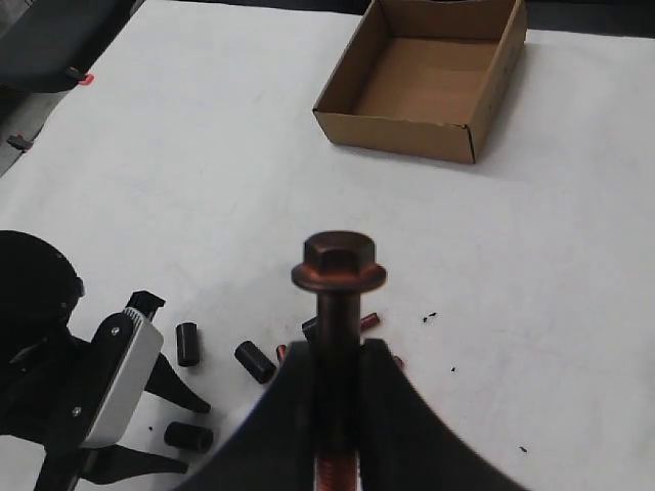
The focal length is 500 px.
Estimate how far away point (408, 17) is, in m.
0.517
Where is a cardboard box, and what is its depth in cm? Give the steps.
Location: (417, 84)
Opposite edges: (340, 58), (506, 83)
Apparent span = √((506 − 340)² + (83 − 58)²) = 168 px
Real span ≈ 15.7 cm
Depth = focal length × real span ÷ apparent span = 500 × 15.7 ÷ 168 = 46.7 cm
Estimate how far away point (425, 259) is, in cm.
40.9
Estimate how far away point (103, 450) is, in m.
0.303
